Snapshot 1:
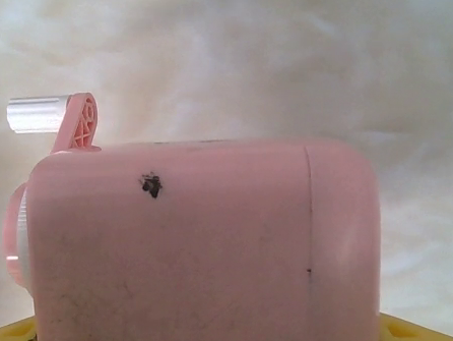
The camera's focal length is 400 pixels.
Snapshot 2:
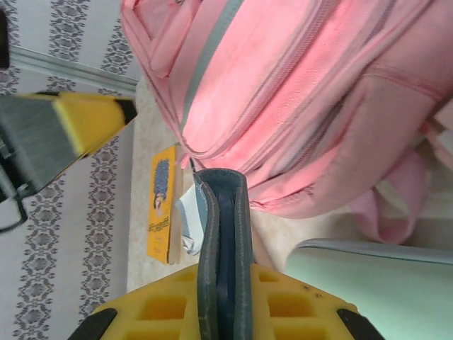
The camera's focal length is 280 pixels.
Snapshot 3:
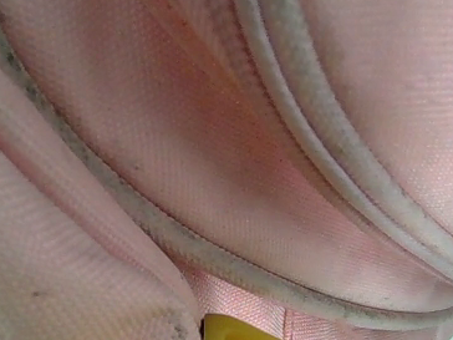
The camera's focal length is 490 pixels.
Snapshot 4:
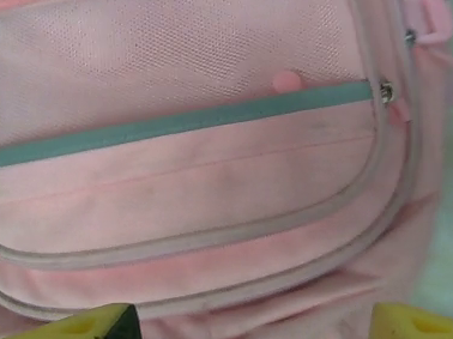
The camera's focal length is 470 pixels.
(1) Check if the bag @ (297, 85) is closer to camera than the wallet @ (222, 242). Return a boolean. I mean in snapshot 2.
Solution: False
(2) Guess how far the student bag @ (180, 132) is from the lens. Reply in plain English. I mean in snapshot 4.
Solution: Roughly 22.4 centimeters.
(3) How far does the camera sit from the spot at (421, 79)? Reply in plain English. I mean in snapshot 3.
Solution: 8.7 centimeters, roughly.
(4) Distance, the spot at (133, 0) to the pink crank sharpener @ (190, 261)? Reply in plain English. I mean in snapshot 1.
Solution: Estimated: 20.6 centimeters.
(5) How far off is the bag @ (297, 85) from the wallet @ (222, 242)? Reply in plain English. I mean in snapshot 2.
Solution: About 14.5 centimeters, straight-line.
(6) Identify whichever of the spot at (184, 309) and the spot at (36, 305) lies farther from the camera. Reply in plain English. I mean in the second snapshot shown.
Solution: Farther: the spot at (36, 305)
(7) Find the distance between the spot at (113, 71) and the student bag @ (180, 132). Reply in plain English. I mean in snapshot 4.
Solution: Looks like 5.2 centimeters.
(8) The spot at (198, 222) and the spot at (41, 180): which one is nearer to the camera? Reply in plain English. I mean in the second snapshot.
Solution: The spot at (41, 180), I think.
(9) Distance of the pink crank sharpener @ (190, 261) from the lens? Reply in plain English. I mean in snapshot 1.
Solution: Around 6.6 centimeters.
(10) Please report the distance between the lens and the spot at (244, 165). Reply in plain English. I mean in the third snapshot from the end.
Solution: Depth: 25.6 centimeters.
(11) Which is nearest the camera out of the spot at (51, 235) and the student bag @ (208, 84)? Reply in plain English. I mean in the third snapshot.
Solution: The spot at (51, 235) is the nearer one.
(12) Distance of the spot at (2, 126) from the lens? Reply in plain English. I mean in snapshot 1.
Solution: Close to 24.8 centimeters.
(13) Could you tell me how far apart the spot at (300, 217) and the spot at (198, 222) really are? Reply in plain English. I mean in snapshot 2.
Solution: About 22.1 centimeters.
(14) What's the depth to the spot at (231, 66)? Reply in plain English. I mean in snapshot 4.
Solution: Somewhere near 24.0 centimeters.
